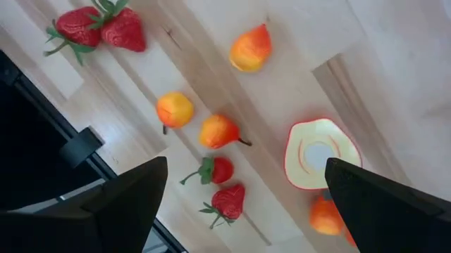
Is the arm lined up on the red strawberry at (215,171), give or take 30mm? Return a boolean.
false
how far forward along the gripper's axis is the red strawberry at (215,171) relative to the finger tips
89mm
